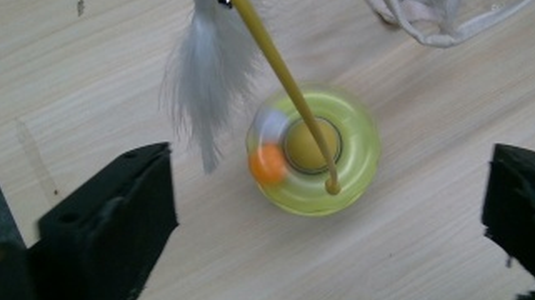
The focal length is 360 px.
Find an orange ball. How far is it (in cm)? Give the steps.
Position in the image: (267, 160)
Endpoints: (262, 147), (274, 183)
Apparent size = √((274 − 262)² + (183 − 147)²) = 38 px
Physical size ≈ 2.4 cm
Depth = focal length × physical size ÷ apparent size = 360 × 2.4 ÷ 38 = 22.7 cm
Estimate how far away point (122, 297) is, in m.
0.071
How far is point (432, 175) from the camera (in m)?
0.287
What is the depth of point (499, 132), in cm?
29.5
